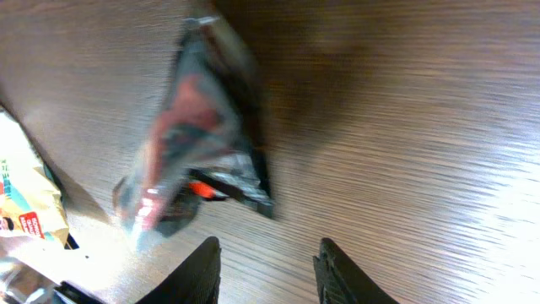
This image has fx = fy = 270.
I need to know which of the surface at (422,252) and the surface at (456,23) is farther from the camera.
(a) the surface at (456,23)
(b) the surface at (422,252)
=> b
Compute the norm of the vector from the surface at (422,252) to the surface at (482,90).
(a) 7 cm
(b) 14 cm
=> a
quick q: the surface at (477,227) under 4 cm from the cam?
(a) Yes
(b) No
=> b
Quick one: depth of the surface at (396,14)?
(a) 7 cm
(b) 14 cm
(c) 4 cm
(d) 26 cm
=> a
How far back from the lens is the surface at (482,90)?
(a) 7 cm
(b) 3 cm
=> a
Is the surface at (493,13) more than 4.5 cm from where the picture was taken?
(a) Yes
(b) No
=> a
